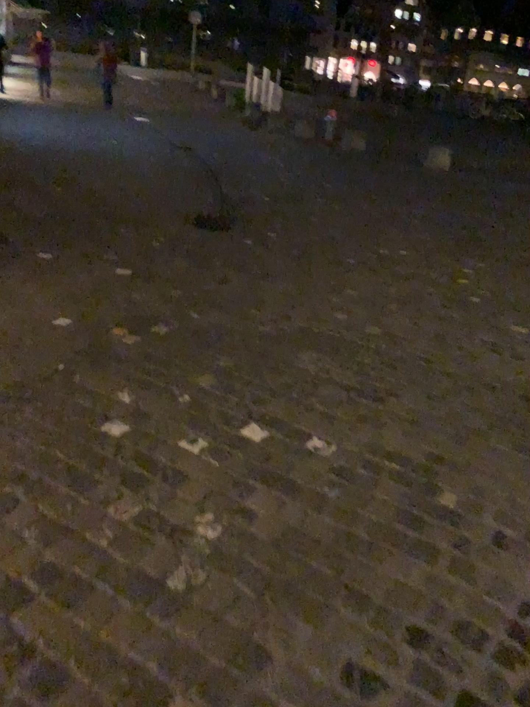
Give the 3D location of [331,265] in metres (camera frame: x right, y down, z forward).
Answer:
(0.56, -0.67, 4.87)

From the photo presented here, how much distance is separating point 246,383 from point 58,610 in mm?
1411

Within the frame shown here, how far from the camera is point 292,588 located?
5.28 ft

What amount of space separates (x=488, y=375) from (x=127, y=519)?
6.97 ft

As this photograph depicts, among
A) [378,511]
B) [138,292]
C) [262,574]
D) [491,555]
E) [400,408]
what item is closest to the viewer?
[262,574]

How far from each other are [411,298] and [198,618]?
319cm

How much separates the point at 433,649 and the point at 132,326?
2.27 metres

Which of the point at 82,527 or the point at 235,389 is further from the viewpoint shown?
the point at 235,389

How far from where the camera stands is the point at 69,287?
3.72 meters

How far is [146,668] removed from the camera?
52.2 inches

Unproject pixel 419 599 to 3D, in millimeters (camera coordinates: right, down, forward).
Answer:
(433, 706, 1630)

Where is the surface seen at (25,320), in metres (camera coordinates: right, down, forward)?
(-1.29, -0.14, 3.16)

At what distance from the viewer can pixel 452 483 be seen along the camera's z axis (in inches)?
85.4

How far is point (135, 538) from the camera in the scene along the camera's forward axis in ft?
5.64

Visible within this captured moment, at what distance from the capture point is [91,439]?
7.05ft

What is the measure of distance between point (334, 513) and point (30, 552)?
0.93m

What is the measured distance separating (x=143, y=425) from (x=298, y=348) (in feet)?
3.79

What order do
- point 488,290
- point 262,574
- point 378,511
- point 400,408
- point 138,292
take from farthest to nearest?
point 488,290
point 138,292
point 400,408
point 378,511
point 262,574

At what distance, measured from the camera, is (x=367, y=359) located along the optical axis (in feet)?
10.3

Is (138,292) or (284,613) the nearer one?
(284,613)

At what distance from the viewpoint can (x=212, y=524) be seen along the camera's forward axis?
1815mm

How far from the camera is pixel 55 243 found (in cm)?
459

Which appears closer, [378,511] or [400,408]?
[378,511]
